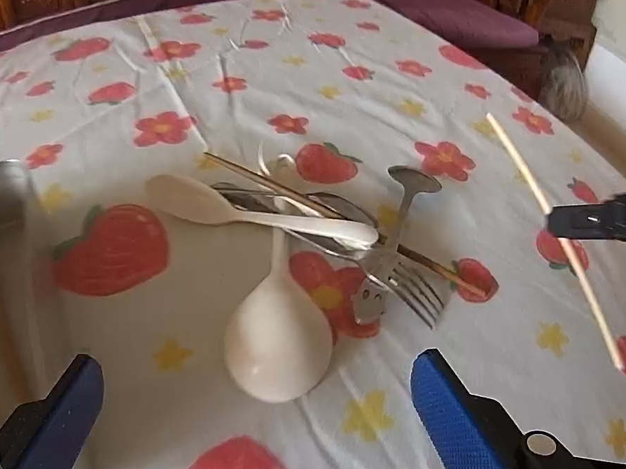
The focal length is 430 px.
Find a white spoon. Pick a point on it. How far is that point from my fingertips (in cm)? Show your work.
Where the fingertips would meet: pixel (257, 353), depth ≈ 13.1 cm
White spoon: pixel (179, 196), depth ≈ 28.8 cm
Ahead = object depth - fingertip depth = 28.8 - 13.1 = 15.7 cm
Right of the fingertips ≈ -5.3 cm
Down from the fingertips ≈ -6.5 cm
Straight-line distance = sqrt(ahead^2 + right^2 + down^2) = sqrt(15.7^2 + (-5.3)^2 + (-6.5)^2) = 17.8 cm
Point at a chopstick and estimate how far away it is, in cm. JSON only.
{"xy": [610, 344], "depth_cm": 21.0}
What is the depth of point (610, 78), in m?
1.213
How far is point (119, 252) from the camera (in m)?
0.268
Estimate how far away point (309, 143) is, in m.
0.346
